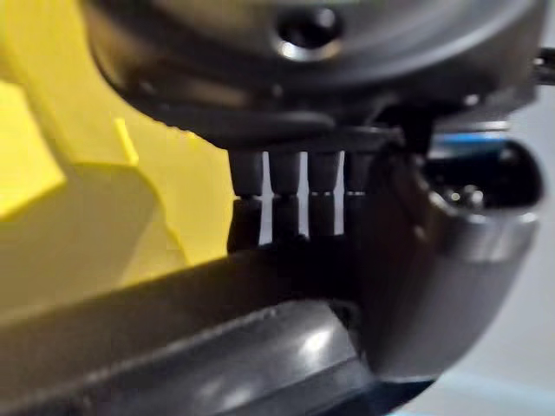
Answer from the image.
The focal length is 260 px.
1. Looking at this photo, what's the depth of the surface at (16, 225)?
Roughly 10.0 centimetres
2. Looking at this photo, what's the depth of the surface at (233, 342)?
Roughly 7.9 centimetres
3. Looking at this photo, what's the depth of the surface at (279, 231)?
Roughly 11.9 centimetres
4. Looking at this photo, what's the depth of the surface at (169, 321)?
Roughly 7.5 centimetres
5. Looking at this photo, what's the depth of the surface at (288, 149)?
Roughly 6.9 centimetres
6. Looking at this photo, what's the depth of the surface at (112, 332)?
Roughly 7.3 centimetres
